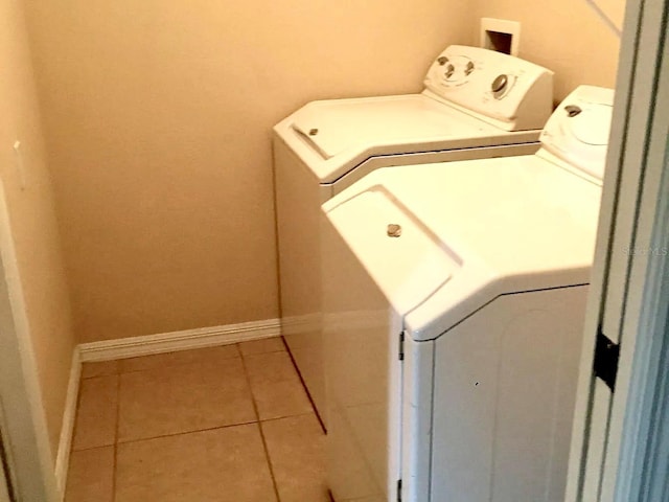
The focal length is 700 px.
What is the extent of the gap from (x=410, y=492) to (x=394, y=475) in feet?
0.22

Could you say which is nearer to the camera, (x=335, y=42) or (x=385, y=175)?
(x=385, y=175)

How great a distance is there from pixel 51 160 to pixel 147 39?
1.79 feet

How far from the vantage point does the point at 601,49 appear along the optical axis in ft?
6.35

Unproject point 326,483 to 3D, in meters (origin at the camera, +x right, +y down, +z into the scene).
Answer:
(-0.02, 0.69, 2.08)

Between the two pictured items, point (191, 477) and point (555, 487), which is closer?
point (555, 487)

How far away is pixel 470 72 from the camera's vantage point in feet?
7.82

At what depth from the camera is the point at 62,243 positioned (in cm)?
260

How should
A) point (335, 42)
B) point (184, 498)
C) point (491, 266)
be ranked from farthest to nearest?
point (335, 42) → point (184, 498) → point (491, 266)

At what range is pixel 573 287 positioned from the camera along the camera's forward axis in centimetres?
125

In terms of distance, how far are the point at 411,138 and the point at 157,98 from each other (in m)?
0.98

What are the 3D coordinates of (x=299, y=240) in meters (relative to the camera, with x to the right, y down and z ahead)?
(-0.12, -0.04, 2.38)

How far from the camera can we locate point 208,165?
2.64 meters

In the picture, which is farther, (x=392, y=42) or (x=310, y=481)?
(x=392, y=42)

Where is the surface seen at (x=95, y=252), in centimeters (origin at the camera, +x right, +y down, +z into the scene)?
(-90, 1, 264)

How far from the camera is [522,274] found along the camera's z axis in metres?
1.22

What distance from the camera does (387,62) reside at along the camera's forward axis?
2643 millimetres

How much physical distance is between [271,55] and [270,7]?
16 cm

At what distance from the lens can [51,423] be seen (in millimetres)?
2027

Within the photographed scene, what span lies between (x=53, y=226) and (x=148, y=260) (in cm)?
38

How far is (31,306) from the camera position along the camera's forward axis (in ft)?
6.19

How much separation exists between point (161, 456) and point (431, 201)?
1.26m

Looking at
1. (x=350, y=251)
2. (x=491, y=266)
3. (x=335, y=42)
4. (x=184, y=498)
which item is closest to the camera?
(x=491, y=266)
